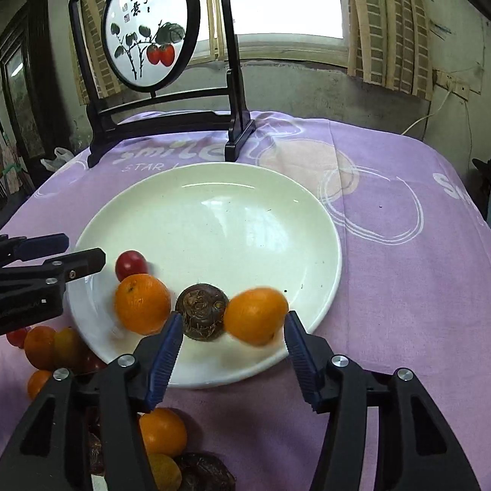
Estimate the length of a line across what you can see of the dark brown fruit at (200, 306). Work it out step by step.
Real size ≈ 4.3 cm
Edge pixels: (195, 340), (205, 283)
Apparent size = √((205 − 195)² + (340 − 283)²) = 58 px
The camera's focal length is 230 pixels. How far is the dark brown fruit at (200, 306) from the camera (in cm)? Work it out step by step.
Depth = focal length × real size ÷ apparent size = 230 × 4.3 ÷ 58 = 17.1 cm
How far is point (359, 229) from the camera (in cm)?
21.9
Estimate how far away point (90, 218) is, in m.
0.29
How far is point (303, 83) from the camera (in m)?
0.72
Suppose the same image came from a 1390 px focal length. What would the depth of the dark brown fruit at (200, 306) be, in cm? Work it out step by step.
Depth = focal length × real size ÷ apparent size = 1390 × 4.3 ÷ 58 = 103.1 cm
